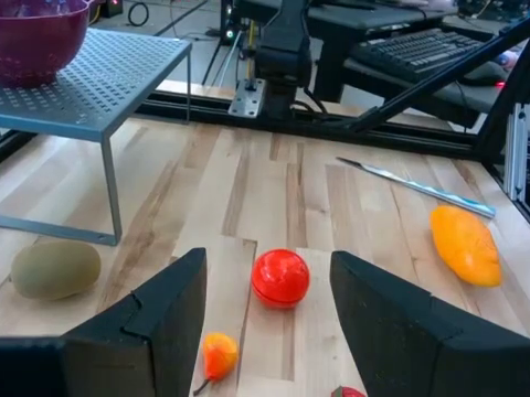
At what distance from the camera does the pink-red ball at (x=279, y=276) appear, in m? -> 0.317
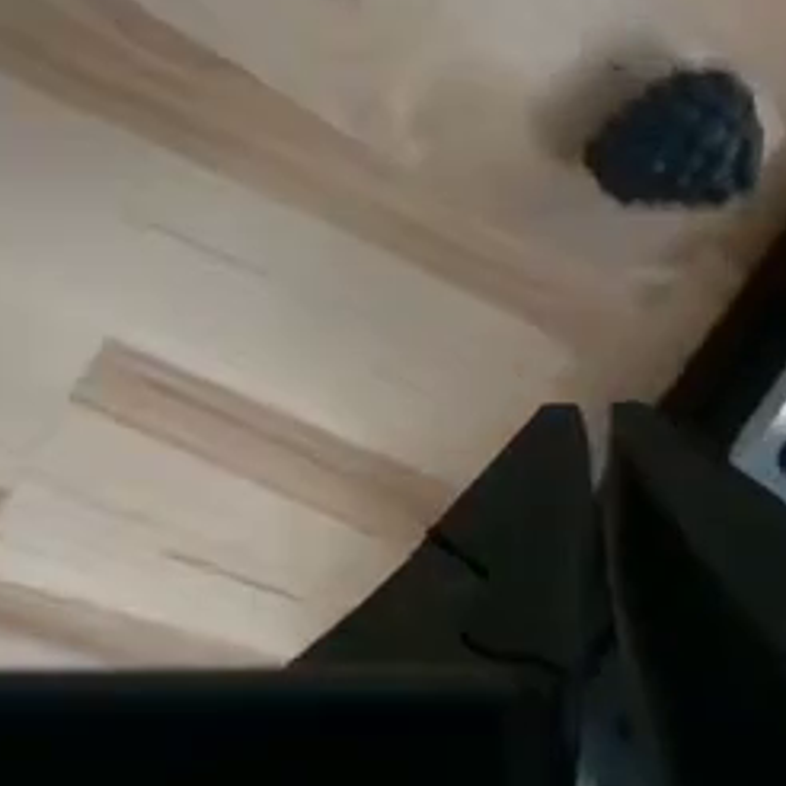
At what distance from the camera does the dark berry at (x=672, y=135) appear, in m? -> 0.164
